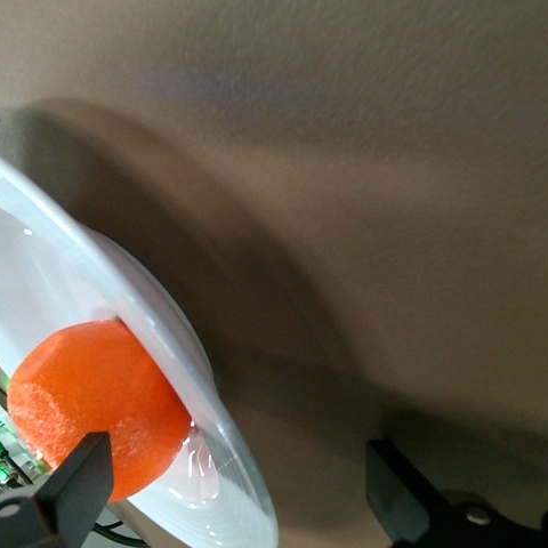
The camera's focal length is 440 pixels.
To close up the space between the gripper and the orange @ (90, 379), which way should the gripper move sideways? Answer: left
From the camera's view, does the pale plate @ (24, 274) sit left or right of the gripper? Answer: left
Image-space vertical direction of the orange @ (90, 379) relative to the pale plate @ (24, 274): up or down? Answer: down
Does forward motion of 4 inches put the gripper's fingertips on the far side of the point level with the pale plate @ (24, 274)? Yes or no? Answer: yes
